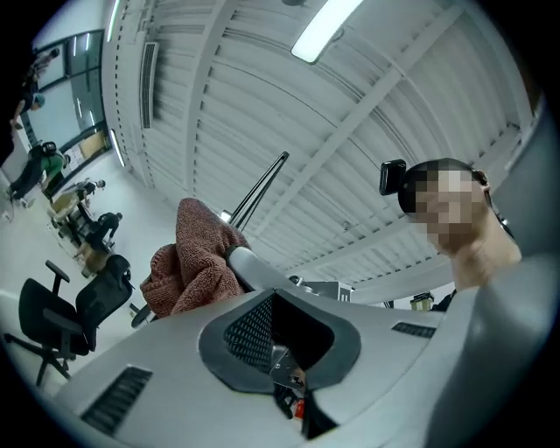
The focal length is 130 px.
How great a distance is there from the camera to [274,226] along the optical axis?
2501 millimetres

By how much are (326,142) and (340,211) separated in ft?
3.178

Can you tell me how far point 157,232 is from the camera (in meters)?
2.696

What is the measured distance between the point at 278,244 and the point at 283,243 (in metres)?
0.135

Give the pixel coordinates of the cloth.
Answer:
[189,262]

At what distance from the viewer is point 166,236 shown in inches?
110.29

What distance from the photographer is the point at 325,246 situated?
2449 millimetres

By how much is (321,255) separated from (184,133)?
10.689ft

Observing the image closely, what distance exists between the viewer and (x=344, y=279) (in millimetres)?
3205

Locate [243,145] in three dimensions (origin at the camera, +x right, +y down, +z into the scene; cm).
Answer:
(-43.6, -97.4, 152.7)

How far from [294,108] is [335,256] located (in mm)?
2449

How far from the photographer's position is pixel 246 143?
1490 mm

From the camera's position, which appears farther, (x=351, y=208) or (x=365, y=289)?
(x=365, y=289)

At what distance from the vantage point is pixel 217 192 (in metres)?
2.332

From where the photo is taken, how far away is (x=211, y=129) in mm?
1465

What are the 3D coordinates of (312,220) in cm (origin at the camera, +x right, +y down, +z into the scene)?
(56.2, -1.0, 207.6)

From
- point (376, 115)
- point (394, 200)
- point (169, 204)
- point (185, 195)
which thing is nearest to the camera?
point (376, 115)

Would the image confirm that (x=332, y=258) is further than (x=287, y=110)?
Yes
